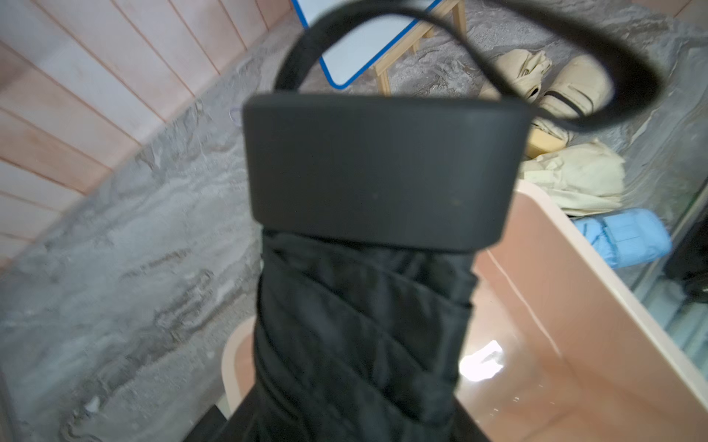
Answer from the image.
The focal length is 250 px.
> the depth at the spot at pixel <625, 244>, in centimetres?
approximately 27.0 centimetres
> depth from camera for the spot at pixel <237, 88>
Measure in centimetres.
approximately 48.2 centimetres
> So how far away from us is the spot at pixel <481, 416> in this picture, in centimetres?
approximately 27.4 centimetres
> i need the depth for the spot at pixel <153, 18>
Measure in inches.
approximately 16.0 inches
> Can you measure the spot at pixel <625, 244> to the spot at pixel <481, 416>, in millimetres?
approximately 236 millimetres
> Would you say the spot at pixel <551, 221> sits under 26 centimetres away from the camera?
yes
